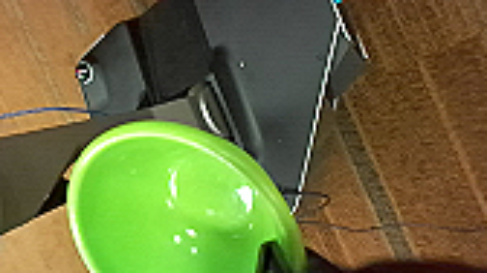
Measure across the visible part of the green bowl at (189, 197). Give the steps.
Physical span: about 11.8 cm
Endpoints: (68, 197), (282, 197)
Apparent span = 282 - 68 = 214 px
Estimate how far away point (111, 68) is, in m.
0.649
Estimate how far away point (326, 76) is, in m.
0.412
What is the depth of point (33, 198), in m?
0.221
